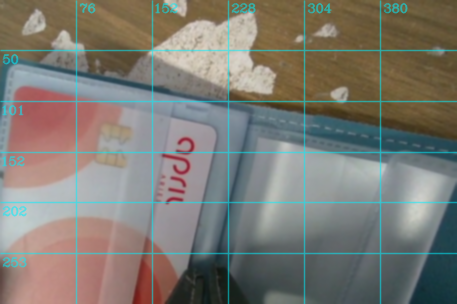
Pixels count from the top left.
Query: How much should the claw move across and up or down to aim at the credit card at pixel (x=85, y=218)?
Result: 3.5 centimetres to the left; 2.3 centimetres up
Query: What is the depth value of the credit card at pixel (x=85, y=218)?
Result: About 8.9 centimetres
